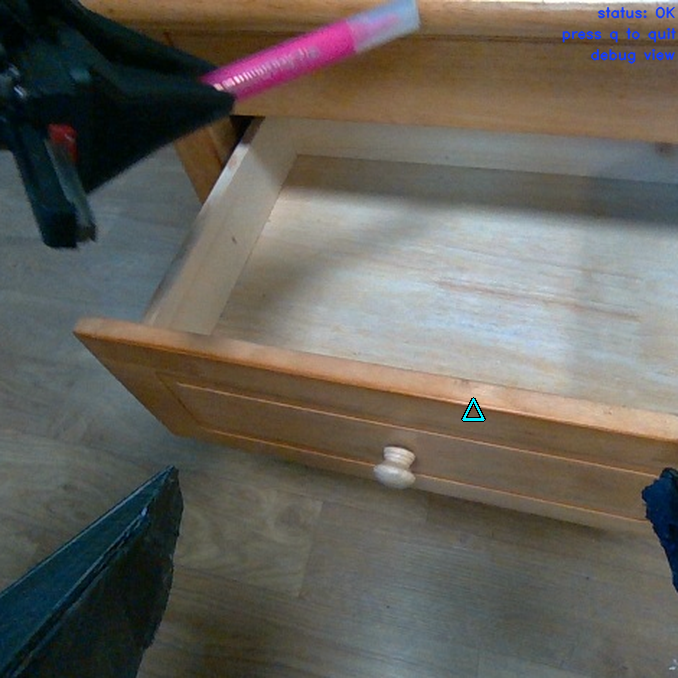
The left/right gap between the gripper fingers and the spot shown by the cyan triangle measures 4.4 cm right.
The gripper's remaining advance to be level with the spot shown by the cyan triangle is 13.9 cm.
